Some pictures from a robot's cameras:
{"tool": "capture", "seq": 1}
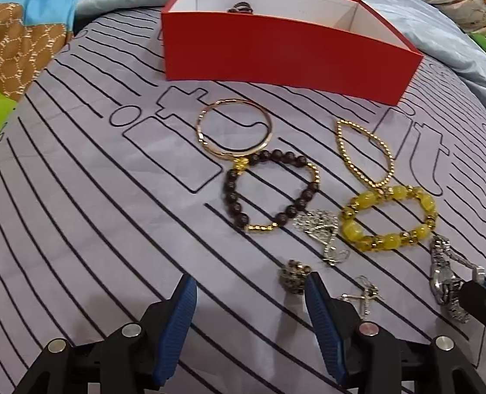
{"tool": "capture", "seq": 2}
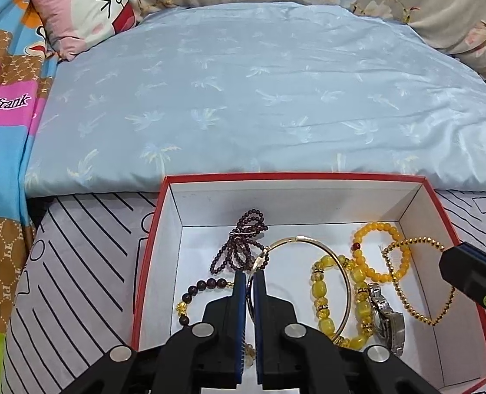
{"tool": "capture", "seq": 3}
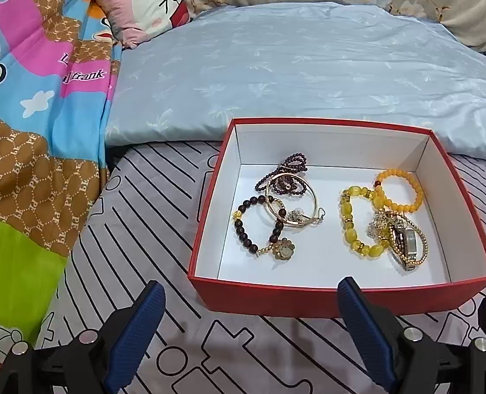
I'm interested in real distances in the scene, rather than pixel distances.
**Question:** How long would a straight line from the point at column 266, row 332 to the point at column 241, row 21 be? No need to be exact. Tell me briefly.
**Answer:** Roughly 85 cm.

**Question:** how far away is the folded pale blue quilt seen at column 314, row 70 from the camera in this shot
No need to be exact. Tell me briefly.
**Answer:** I'd estimate 41 cm.

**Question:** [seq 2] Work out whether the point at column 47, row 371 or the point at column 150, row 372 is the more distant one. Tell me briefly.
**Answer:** Farther: the point at column 47, row 371

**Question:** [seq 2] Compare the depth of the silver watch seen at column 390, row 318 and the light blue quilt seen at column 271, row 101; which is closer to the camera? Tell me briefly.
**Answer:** It's the silver watch.

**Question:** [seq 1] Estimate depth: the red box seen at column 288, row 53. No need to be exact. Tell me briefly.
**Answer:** The depth is 19 cm.

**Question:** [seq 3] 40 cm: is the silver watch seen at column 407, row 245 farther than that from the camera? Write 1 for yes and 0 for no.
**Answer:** 0

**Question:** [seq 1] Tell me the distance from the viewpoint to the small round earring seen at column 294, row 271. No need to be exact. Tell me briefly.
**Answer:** That's 13 cm.

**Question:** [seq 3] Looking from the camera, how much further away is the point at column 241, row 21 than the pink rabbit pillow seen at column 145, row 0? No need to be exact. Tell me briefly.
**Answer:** The point at column 241, row 21 is 10 cm farther back.

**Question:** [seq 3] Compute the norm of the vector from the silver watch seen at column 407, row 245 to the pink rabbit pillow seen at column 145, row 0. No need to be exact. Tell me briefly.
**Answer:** Close to 88 cm.

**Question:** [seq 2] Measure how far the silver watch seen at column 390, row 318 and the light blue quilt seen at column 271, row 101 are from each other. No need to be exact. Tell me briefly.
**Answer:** Looks like 28 cm.

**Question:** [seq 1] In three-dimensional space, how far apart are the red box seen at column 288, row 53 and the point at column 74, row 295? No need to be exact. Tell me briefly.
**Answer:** Roughly 22 cm in a straight line.

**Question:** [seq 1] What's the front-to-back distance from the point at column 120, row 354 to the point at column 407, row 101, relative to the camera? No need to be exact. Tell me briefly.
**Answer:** 18 cm behind.

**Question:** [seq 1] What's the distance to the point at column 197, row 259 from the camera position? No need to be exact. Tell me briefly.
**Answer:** Its depth is about 14 cm.

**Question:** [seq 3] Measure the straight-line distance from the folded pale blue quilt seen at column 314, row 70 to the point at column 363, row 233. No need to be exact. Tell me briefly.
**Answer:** Best guess: 31 cm.

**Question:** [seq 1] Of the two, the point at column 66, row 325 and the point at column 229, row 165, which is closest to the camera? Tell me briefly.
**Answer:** The point at column 66, row 325 is closer.

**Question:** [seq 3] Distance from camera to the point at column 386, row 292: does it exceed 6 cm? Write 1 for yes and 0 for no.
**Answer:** 1

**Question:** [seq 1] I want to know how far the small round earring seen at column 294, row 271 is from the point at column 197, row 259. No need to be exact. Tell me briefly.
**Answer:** I'd say 5 cm.

